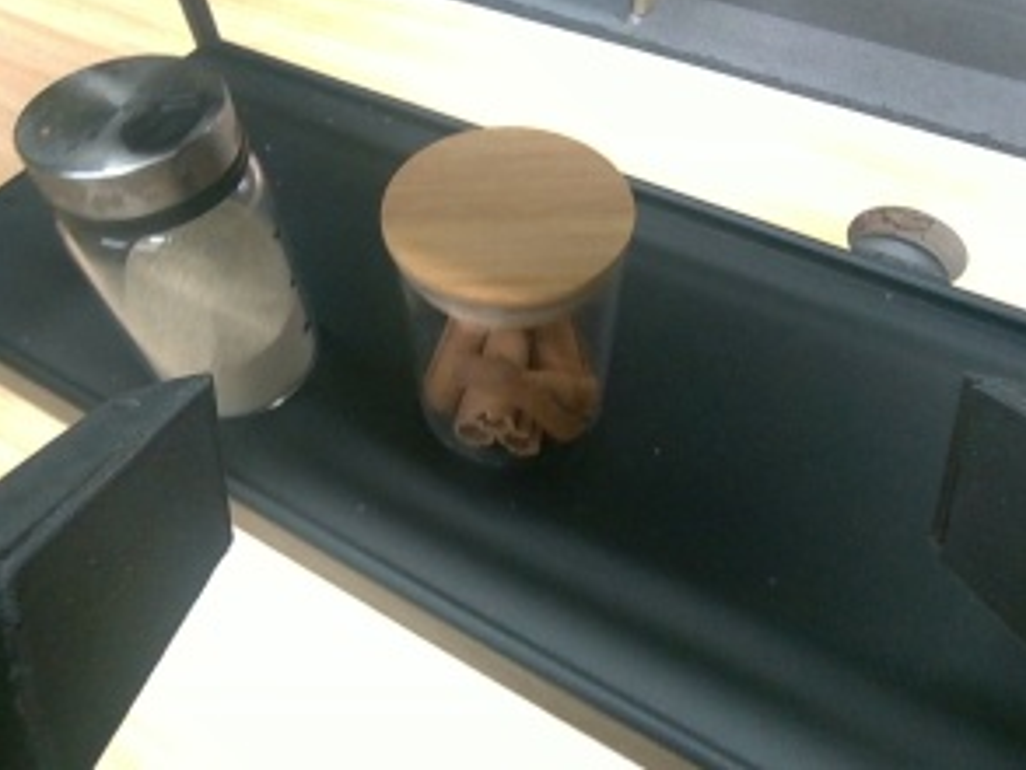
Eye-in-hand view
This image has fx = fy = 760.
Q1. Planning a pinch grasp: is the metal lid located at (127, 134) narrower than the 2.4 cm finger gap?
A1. No.

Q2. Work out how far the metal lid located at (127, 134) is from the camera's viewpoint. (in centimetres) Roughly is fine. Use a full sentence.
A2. The metal lid located at (127, 134) is at a depth of 18 cm.

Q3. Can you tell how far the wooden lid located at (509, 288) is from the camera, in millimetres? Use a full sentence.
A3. The camera sees the wooden lid located at (509, 288) at a depth of 180 mm.

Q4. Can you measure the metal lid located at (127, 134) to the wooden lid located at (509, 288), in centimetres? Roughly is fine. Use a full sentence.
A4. From the metal lid located at (127, 134) to the wooden lid located at (509, 288) it is 10 cm.

